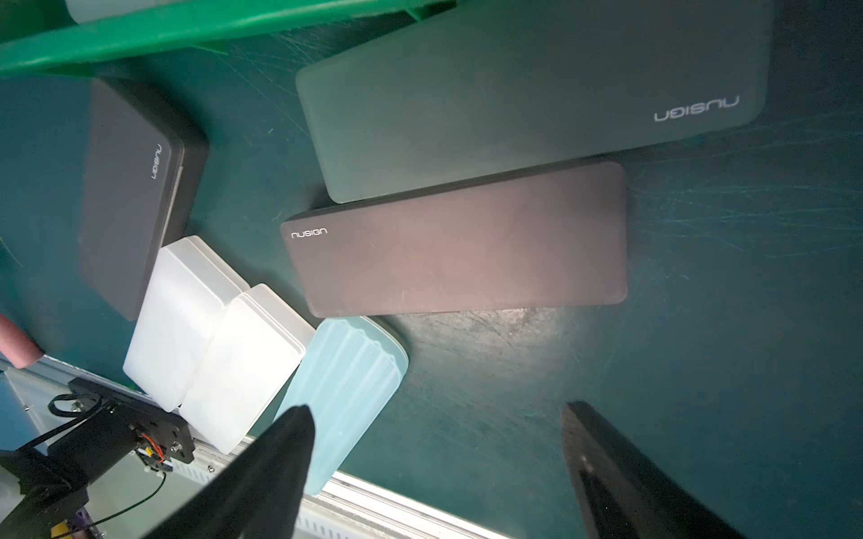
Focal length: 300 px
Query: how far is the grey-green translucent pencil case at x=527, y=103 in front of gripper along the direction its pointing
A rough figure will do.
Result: About 9 centimeters.
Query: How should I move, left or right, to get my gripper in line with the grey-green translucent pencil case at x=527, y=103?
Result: Right.
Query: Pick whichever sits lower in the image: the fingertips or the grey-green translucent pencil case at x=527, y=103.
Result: The fingertips.
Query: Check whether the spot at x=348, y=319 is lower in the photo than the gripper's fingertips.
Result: No.
